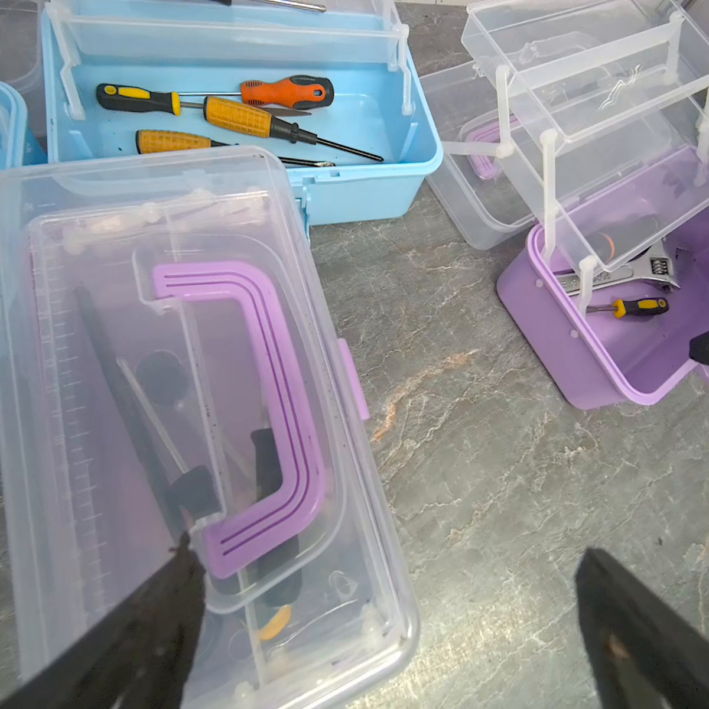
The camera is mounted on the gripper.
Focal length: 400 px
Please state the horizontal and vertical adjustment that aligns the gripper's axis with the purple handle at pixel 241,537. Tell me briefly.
Move the gripper 55 millimetres left and 45 millimetres down.

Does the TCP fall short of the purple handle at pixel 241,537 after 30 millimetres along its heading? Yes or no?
yes

